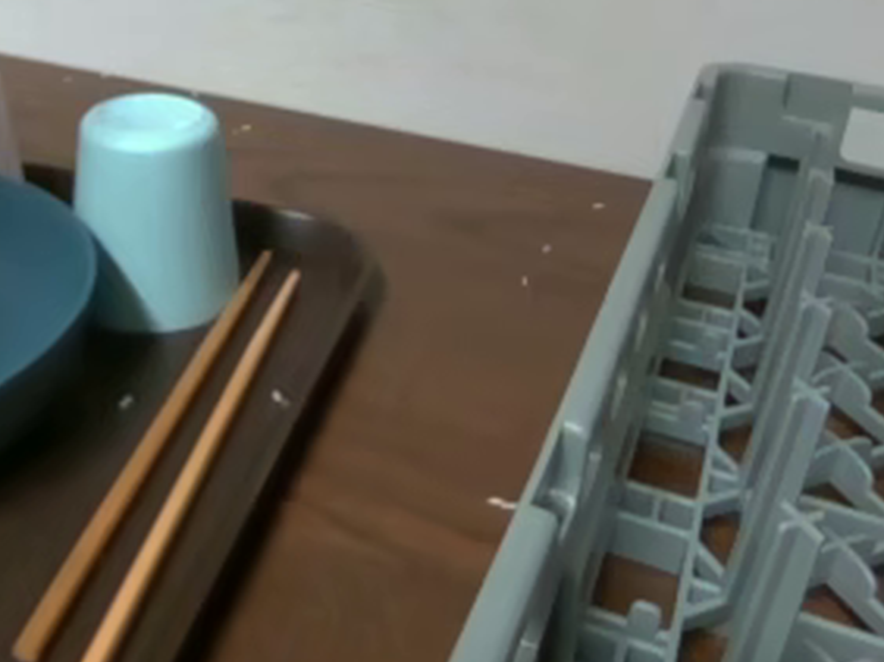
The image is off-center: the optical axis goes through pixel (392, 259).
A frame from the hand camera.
Q: Write the position of the light blue cup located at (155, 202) relative to the camera as x, y, z, in meters, using the axes x right, y up, z backward.
A: (-0.095, 0.023, -0.407)
